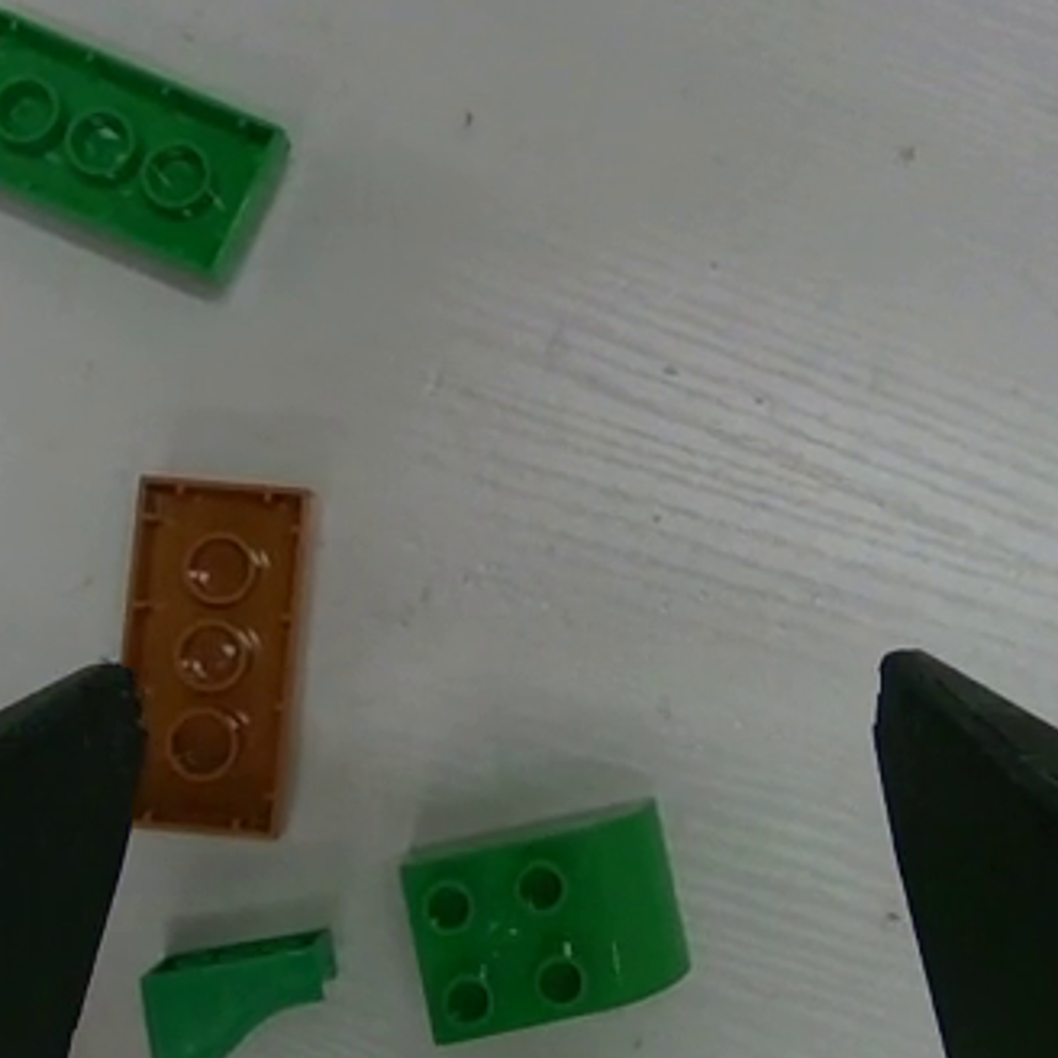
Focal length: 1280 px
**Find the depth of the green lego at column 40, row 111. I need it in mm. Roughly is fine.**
approximately 244 mm

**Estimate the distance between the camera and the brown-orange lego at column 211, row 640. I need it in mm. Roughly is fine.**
approximately 234 mm

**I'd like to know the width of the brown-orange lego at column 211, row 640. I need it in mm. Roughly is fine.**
approximately 32 mm

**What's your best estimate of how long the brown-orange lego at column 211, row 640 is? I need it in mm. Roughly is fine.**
approximately 63 mm

